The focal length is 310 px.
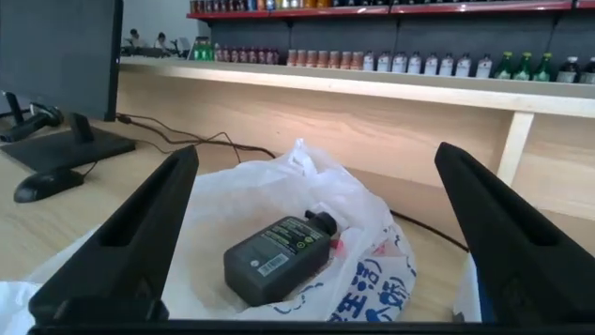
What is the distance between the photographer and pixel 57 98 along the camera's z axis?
609 millimetres

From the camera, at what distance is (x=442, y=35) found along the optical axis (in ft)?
5.766

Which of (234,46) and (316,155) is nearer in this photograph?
(316,155)

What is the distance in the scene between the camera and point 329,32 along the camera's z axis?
6.750ft

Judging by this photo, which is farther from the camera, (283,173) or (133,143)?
(133,143)

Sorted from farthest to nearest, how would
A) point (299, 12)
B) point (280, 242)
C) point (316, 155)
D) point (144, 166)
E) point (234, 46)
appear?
1. point (234, 46)
2. point (299, 12)
3. point (144, 166)
4. point (316, 155)
5. point (280, 242)

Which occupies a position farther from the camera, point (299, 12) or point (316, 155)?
point (299, 12)

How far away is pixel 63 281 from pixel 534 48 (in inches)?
82.55

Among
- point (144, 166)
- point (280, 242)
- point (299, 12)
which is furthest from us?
point (299, 12)

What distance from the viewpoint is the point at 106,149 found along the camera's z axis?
2.196 feet

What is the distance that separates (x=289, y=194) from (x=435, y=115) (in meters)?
0.284

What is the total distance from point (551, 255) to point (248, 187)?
0.986 ft

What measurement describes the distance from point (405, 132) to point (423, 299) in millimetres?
277

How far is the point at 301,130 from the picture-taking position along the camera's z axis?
24.02 inches

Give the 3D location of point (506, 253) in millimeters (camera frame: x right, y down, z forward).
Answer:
(56, 23, 82)

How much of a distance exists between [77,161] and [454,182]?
2.400 ft

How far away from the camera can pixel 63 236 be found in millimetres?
423

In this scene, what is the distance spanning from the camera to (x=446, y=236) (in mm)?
437

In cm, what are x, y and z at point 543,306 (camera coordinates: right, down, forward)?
(5.6, 3.1, 6.9)

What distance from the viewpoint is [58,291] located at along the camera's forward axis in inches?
2.55

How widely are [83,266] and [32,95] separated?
818 millimetres

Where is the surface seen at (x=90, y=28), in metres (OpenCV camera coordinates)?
(-0.343, -0.231, 0.500)

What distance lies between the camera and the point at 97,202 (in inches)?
20.23
